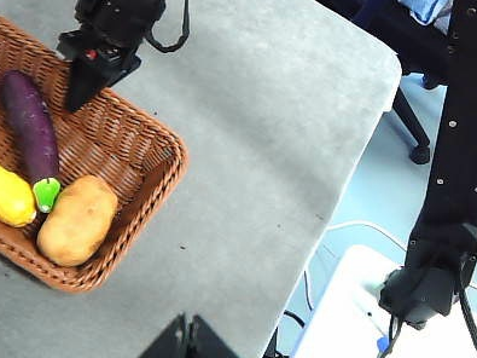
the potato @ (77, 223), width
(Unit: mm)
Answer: 54 millimeters
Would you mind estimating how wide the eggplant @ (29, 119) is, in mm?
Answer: 38 millimeters
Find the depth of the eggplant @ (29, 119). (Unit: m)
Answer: 0.569 meters
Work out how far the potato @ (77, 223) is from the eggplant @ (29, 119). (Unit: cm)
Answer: 13.7 centimeters
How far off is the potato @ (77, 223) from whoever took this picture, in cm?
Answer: 50.9 centimeters
